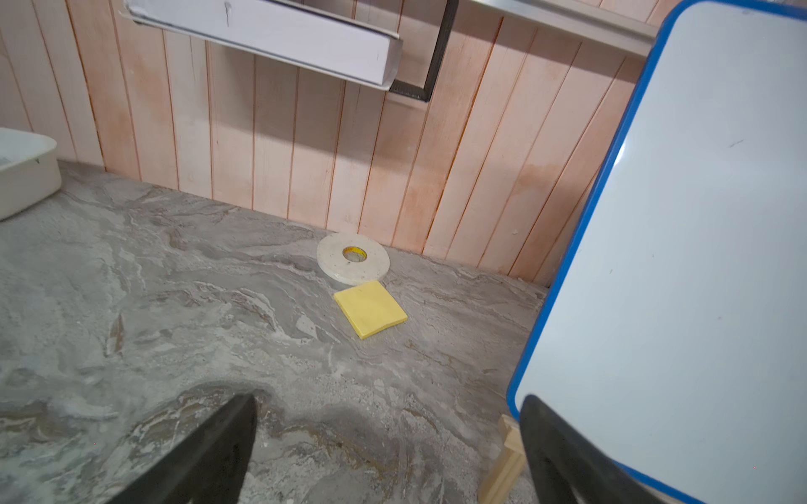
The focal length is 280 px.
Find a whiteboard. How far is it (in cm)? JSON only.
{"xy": [665, 355], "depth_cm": 19.9}
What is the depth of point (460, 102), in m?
0.454
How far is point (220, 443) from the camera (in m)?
0.077
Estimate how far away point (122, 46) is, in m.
0.456
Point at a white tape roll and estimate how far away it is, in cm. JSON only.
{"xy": [368, 266], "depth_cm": 46.8}
